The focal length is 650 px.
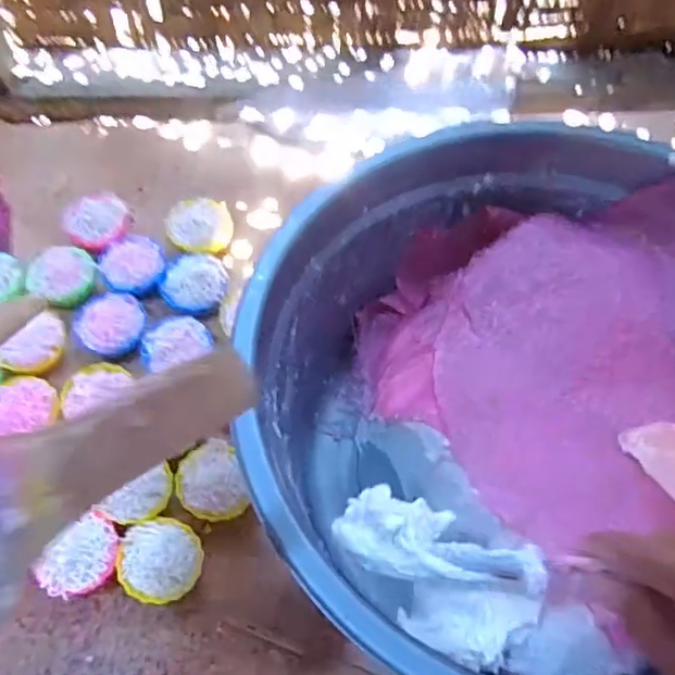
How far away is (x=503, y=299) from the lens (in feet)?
1.656

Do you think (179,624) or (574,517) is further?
(179,624)

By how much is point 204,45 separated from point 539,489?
686 mm

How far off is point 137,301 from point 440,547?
369mm

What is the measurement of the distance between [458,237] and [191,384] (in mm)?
373

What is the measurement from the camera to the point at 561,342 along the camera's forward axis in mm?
489

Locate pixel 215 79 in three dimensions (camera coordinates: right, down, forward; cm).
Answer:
(-14.9, -31.1, 82.6)

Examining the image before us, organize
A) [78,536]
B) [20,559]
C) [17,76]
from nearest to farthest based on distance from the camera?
[20,559]
[78,536]
[17,76]

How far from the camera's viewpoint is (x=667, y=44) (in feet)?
2.732

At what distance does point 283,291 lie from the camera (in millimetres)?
444

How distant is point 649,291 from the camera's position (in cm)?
48.2

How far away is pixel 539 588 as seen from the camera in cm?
30.4

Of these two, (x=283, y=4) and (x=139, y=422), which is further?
(x=283, y=4)

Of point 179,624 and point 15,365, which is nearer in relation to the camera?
point 179,624

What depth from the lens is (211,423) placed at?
0.773ft

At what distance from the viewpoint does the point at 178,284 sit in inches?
23.32

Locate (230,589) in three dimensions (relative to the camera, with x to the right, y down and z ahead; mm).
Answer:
(-82, 193, 484)

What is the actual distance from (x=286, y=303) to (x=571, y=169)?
0.247m

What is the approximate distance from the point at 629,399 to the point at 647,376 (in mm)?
22

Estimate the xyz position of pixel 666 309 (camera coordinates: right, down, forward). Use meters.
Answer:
(0.236, -0.019, 0.480)

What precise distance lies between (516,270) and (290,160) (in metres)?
0.313

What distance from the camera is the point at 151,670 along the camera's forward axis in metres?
0.446

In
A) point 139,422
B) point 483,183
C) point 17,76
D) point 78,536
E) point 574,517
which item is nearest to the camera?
point 139,422
